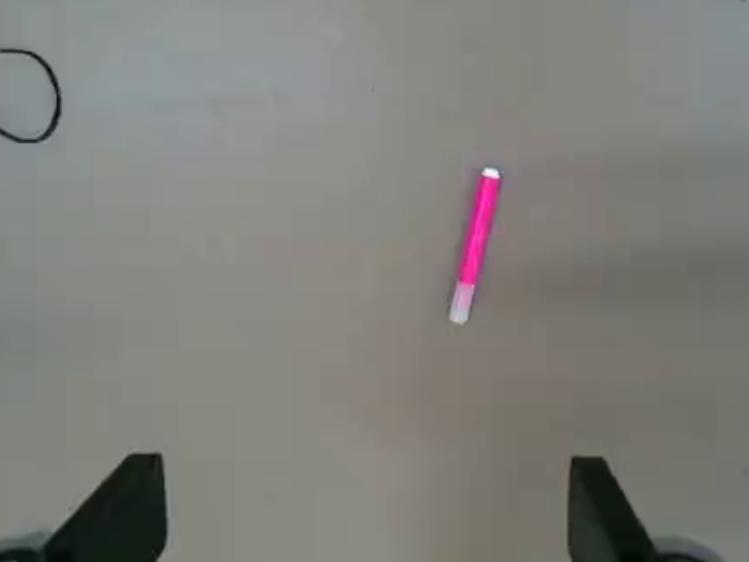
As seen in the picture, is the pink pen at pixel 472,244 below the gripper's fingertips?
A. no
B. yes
A
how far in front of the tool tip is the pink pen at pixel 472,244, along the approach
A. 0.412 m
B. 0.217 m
A
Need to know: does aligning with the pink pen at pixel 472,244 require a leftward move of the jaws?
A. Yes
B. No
B
